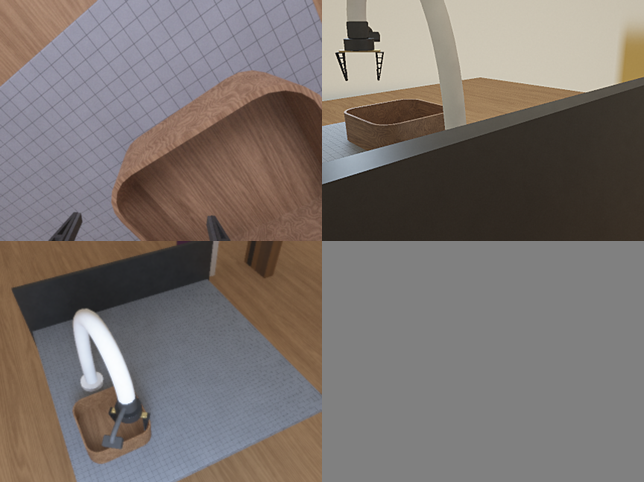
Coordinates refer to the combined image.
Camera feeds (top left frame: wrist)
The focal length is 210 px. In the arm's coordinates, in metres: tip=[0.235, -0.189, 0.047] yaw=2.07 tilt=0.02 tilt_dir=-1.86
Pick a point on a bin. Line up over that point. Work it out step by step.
Bin: pixel (229, 165)
Spot straight below the gripper: (152, 158)
Gap right in the picture ~ 0.098 m
Gap up in the picture ~ -0.054 m
Picture right, in the arm's axes = (cos(yaw), sin(yaw)) = (cos(2.07), sin(2.07)) = (-0.479, 0.878)
Picture up, in the arm's axes = (-sin(yaw), cos(yaw)) = (-0.878, -0.479)
Move = gap right * picture right + gap up * picture up = 0.098 * (-0.479, 0.878) + (-0.054) * (-0.878, -0.479) = (0.000, 0.112) m
Goal = tip + move = (0.235, -0.189) + (0.000, 0.112) = (0.235, -0.077) m
Distance to move = sqrt(0.000**2 + 0.112**2) = 0.112 m
Already lined up (within 0.02 m)? 0.112 >= 0.02, so no
